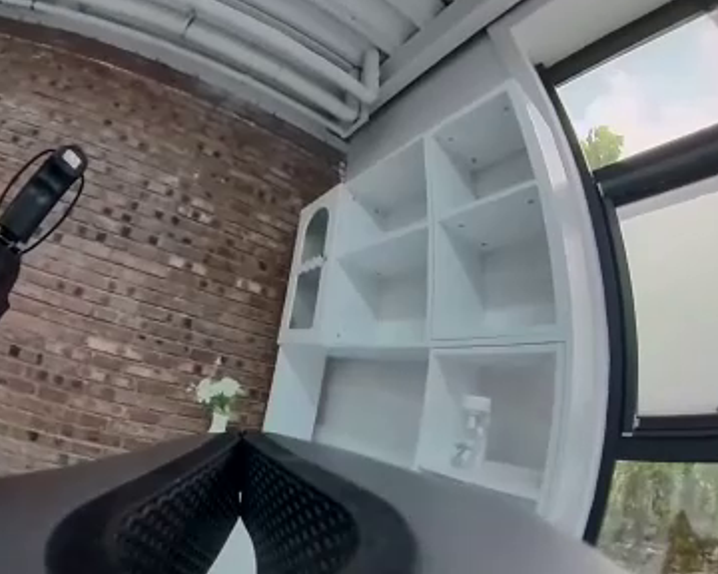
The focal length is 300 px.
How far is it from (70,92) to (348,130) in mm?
1400

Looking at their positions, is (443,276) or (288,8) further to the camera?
(288,8)

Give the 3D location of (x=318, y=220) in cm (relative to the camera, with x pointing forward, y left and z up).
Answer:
(122.0, 15.8, 27.3)

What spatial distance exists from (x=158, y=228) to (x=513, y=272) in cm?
121.9

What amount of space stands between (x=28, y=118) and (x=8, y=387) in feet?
3.61

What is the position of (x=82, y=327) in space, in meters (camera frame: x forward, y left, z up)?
(0.739, 0.933, -0.153)

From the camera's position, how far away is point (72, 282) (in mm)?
730

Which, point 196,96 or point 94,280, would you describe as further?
point 196,96

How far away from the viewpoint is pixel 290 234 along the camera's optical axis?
143.1 centimetres

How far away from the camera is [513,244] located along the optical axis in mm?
854

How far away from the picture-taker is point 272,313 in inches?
51.23

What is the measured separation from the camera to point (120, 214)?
0.88 m

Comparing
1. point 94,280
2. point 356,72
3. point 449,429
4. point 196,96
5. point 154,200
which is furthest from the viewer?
point 356,72

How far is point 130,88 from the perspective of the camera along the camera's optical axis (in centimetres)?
94.7

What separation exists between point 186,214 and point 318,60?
90.9 cm

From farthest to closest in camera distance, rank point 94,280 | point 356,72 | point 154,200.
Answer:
point 356,72 > point 154,200 > point 94,280

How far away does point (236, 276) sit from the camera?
1202mm

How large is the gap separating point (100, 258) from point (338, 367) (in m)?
1.08

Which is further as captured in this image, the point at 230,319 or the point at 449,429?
the point at 230,319

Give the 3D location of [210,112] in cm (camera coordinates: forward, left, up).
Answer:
(122.3, 66.7, 87.7)

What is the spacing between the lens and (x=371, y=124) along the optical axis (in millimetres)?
1701

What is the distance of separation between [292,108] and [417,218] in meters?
0.99

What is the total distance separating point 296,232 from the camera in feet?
4.79
